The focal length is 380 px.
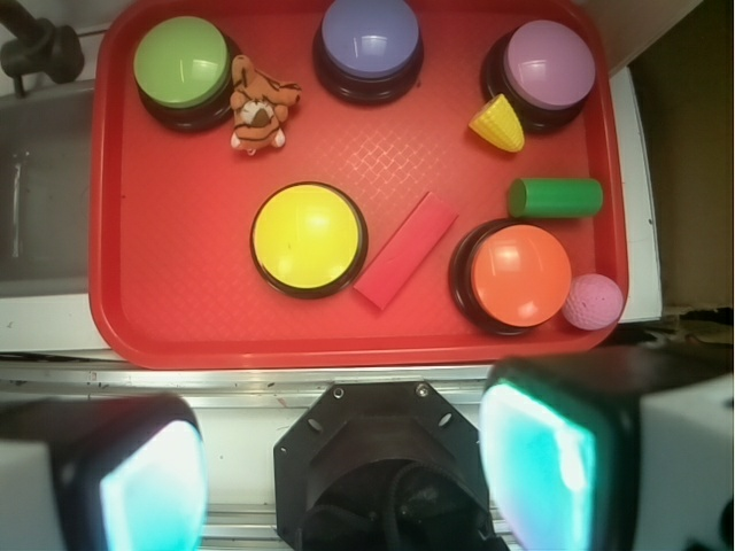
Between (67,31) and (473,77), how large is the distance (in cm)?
33.7

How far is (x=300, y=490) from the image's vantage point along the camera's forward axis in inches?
10.25

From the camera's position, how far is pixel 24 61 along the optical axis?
271 mm

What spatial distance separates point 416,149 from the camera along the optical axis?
29.7 cm

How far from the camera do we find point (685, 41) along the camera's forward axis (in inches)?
10.46

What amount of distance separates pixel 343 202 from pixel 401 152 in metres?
0.074

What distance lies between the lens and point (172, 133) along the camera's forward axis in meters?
0.294

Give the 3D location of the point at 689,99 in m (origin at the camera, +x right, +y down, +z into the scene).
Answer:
(0.277, -0.148, 0.273)

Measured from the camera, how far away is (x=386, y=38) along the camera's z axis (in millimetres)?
264

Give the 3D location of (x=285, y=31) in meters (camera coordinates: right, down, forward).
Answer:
(-0.052, -0.204, 0.300)

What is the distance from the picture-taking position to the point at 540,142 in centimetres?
29.9

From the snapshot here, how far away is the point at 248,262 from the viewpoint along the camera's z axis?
290mm

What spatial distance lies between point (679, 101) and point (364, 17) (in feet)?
0.879

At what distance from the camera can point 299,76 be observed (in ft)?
0.978

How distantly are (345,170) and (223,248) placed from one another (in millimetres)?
112

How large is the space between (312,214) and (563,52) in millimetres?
221

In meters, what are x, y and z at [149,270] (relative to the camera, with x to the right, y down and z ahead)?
(-0.154, -0.008, 0.289)

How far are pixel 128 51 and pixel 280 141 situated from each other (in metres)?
0.153
